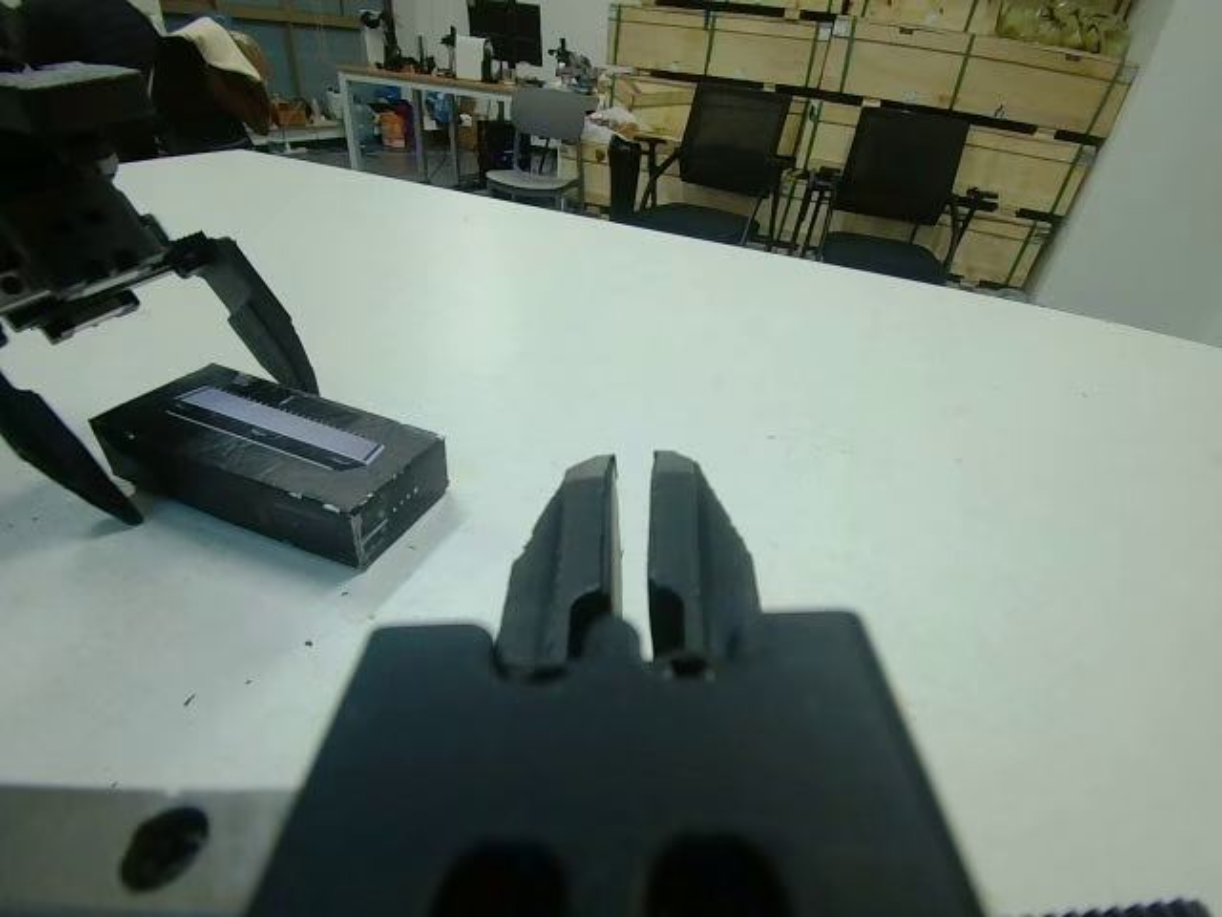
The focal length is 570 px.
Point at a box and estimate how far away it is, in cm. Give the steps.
Position in the image: (268, 461)
Opposite edges: (114, 407), (427, 511)
Size in pixels = sqrt((427 - 114)**2 + (511 - 407)**2) = 330 px
True size ~ 12.7 cm
Distance from the camera = focal length * true size / size in pixels = 570 * 12.7 / 330 = 21.9 cm
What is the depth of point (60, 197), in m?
0.187
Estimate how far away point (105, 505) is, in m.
0.202
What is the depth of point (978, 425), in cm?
35.2
